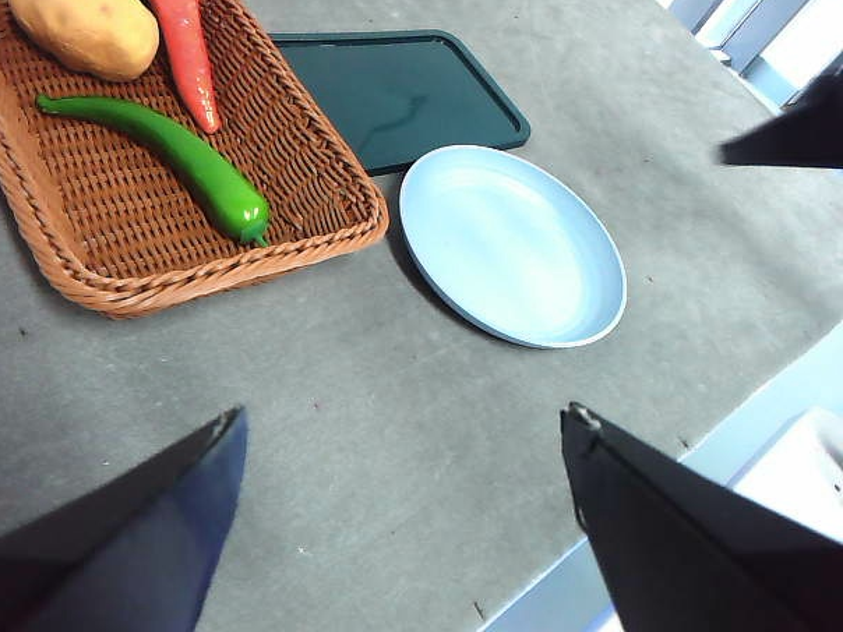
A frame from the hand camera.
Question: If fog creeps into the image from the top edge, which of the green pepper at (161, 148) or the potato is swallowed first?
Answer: the potato

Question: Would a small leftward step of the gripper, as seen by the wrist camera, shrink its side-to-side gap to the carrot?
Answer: yes

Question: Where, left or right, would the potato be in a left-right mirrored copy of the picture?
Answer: right

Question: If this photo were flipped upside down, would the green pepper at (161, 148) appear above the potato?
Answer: yes

